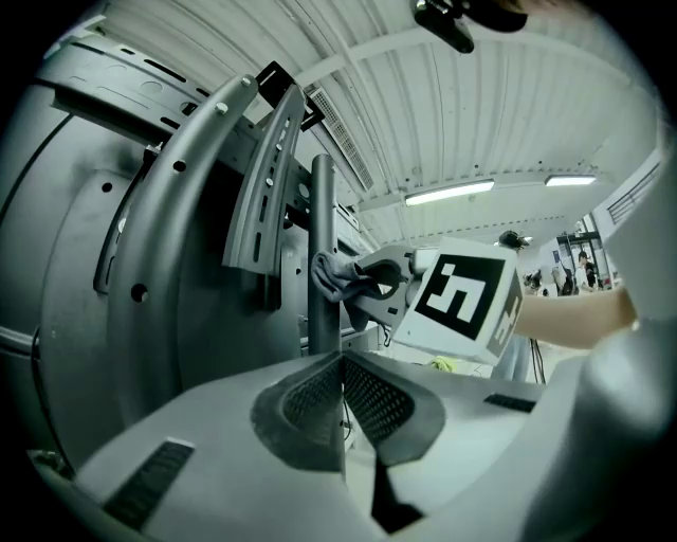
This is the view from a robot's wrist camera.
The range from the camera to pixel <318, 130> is 107.9 cm.
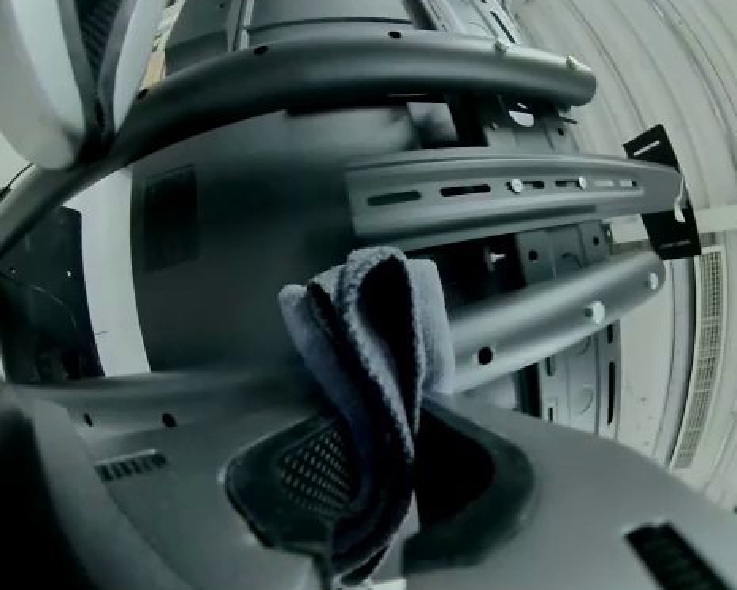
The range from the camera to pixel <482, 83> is 13.4 cm.
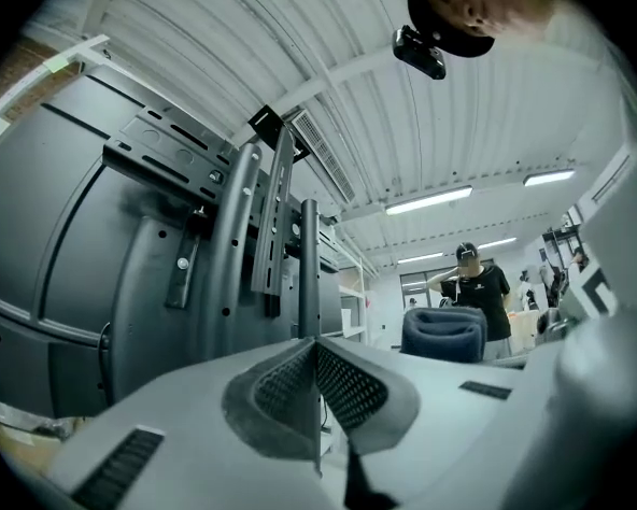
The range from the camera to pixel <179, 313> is 18.4 cm.
